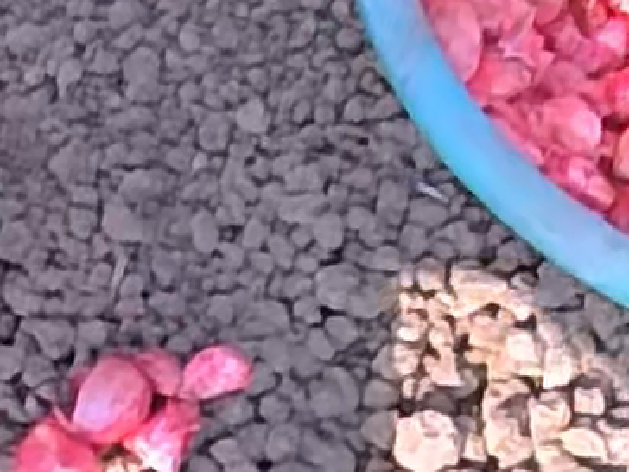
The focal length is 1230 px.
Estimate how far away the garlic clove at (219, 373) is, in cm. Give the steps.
Endpoints: (178, 391), (251, 370)
Real size ≈ 2.9 cm
Apparent size = sqrt((251 - 178)^2 + (391 - 370)^2) = 76 px
Distance from the camera = focal length * real size / apparent size = 1230 * 2.9 / 76 = 46.9 cm
